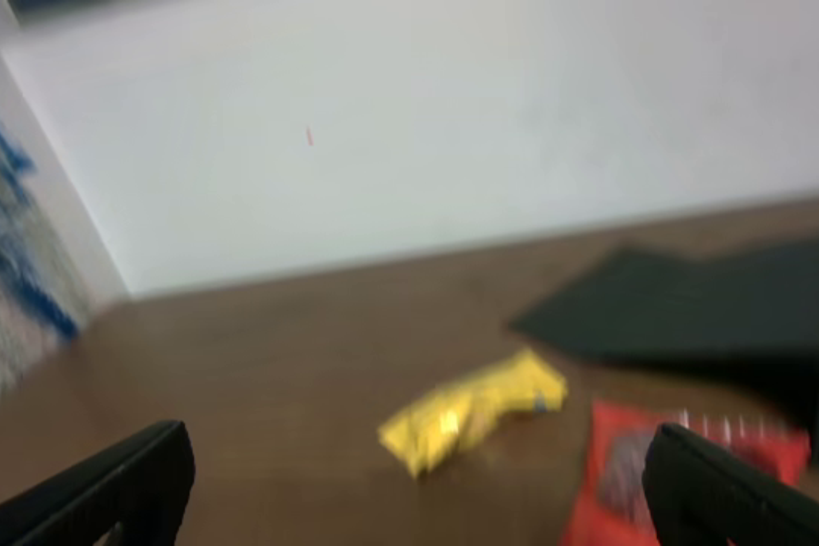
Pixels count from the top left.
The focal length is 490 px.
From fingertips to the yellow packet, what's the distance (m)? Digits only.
0.234

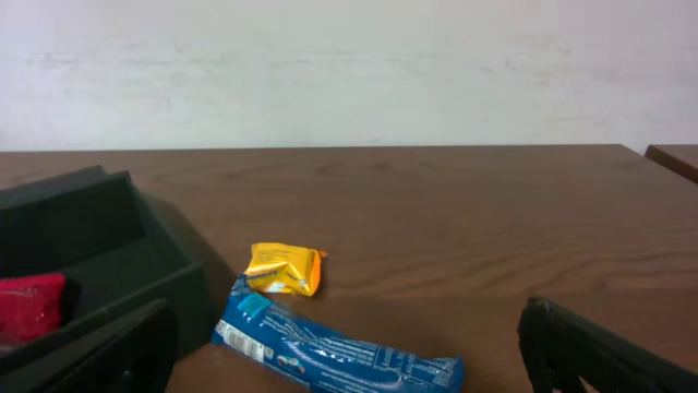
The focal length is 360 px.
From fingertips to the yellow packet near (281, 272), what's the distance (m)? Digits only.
0.223

